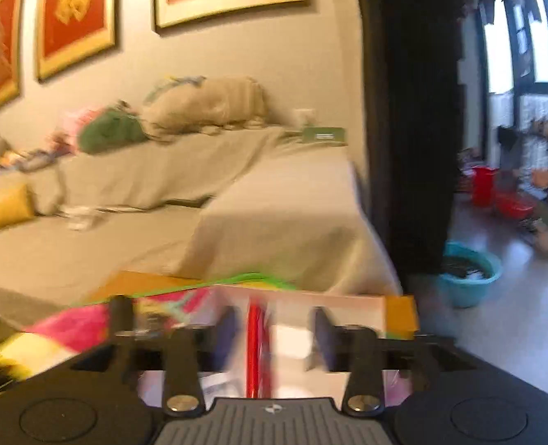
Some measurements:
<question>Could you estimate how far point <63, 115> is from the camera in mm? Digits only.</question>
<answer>1335</answer>
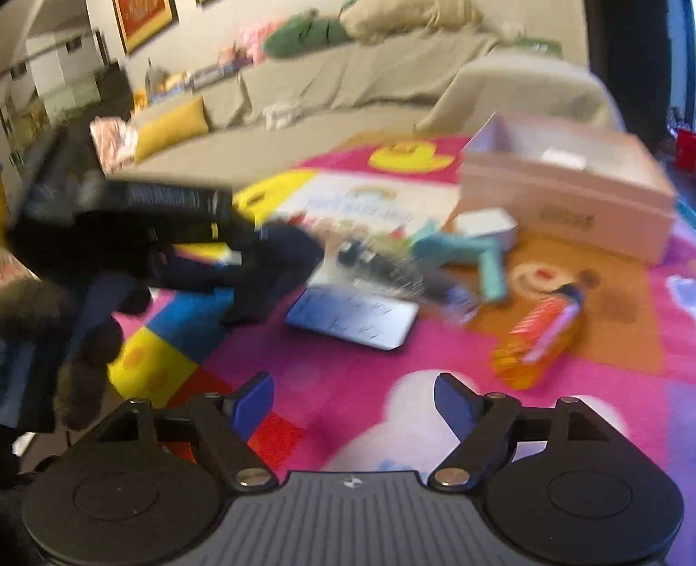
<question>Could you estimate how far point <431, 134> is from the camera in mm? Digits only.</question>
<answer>552</answer>
